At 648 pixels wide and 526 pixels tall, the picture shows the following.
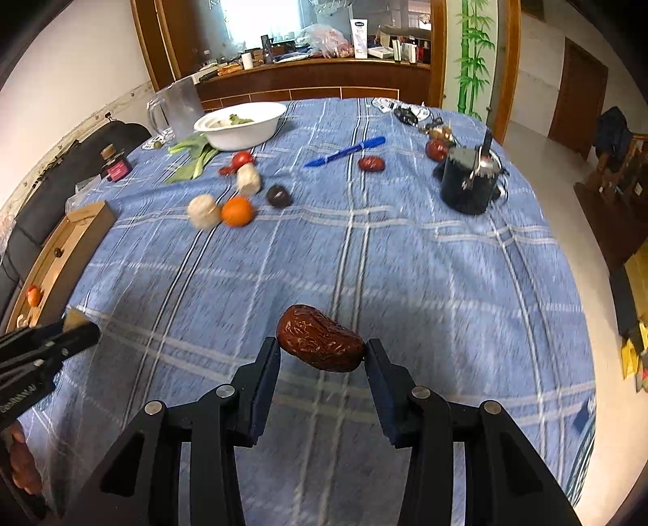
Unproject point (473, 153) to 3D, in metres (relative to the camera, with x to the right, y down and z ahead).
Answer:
(0.155, -0.127, 0.193)

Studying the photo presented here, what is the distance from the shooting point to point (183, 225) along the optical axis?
0.820 ft

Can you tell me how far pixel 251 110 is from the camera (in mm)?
363

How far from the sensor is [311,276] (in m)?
0.193

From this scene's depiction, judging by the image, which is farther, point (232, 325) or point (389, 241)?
point (389, 241)

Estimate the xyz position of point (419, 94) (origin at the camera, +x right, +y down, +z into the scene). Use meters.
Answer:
(0.336, -0.627, 0.622)

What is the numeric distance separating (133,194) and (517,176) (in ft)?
1.865

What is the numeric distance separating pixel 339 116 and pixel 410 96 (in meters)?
0.496

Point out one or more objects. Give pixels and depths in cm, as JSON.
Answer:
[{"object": "wrinkled red date", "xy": [320, 339], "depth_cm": 11.0}]

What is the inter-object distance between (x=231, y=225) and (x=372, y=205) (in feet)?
0.463

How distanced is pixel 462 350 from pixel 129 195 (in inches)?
18.94

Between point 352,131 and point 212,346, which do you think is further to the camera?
point 352,131

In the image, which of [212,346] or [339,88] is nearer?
[212,346]

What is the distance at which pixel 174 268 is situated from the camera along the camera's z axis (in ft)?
0.706

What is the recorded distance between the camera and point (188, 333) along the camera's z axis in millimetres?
174

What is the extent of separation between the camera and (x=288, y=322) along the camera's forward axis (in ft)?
0.383

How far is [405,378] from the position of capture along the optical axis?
0.283 ft

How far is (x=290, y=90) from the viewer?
2.410ft
